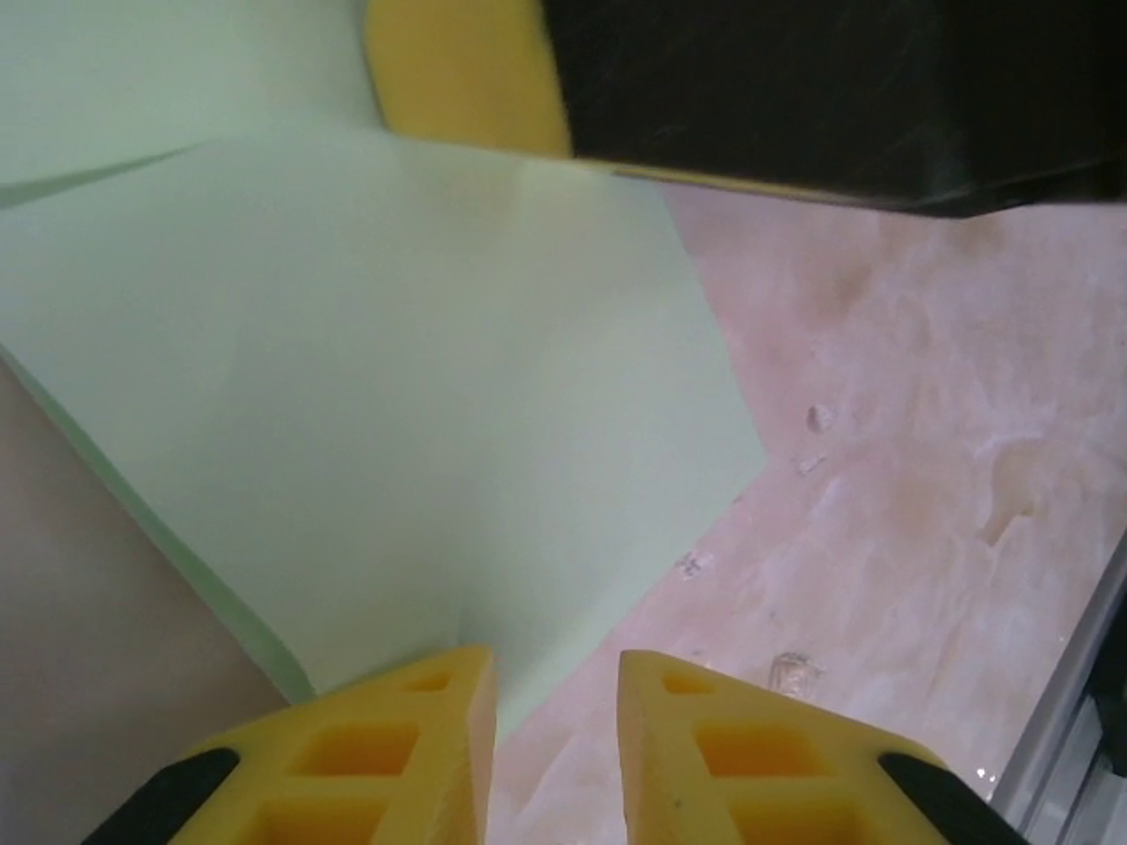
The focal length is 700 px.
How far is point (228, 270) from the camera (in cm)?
8.3
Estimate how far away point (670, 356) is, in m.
0.125
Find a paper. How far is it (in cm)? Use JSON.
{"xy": [412, 386], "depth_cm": 9.7}
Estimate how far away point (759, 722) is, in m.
0.070
